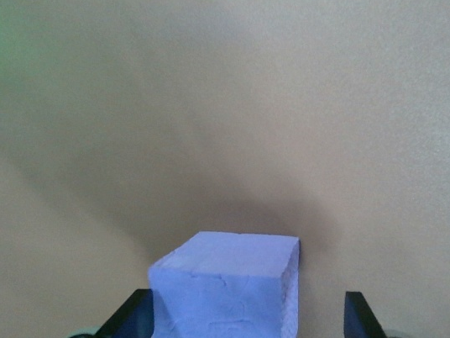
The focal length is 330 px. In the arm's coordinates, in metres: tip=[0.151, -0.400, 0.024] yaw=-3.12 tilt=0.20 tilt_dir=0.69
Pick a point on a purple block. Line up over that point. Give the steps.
Purple block: at (226, 287)
Going straight down, the gripper lands at: (250, 307)
Error right in the picture ≈ -0.003 m
Error up in the picture ≈ 0.025 m
Picture right, in the arm's axes = (cos(yaw), sin(yaw)) = (cos(-3.12), sin(-3.12)) = (-1.000, -0.022)
Picture up, in the arm's axes = (-sin(yaw), cos(yaw)) = (0.022, -1.000)
Move = error right × picture right + error up × picture up = -0.003 × (-1.000, -0.022) + 0.025 × (0.022, -1.000) = (0.004, -0.025) m
New position = tip + move = (0.151, -0.400) + (0.004, -0.025) = (0.155, -0.425) m
Distance to move = √(0.004² + (-0.025)²) = 0.025 m
Lined up already (within 0.02 m)? 0.025 ≥ 0.02, so no
